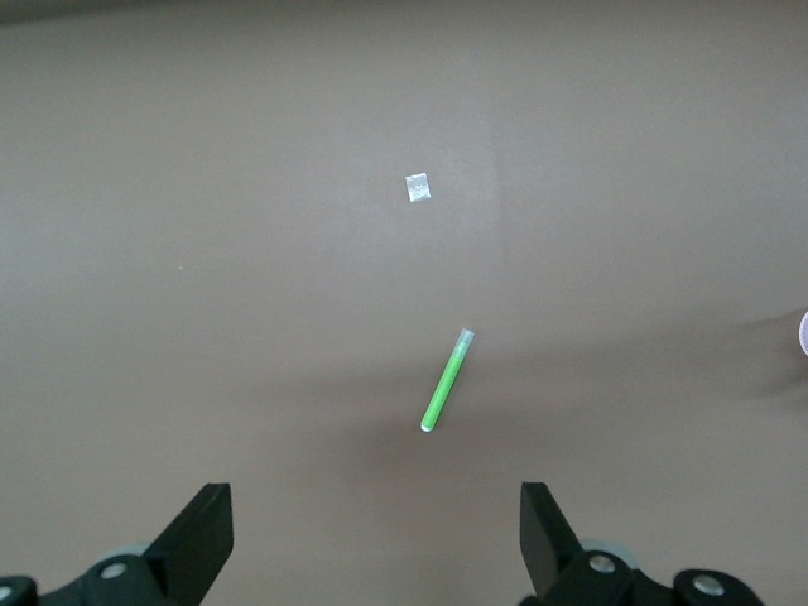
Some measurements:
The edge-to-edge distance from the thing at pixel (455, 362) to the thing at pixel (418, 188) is 15.2 cm.
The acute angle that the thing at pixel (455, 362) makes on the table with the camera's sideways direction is 67 degrees.
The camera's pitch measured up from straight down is 8 degrees.
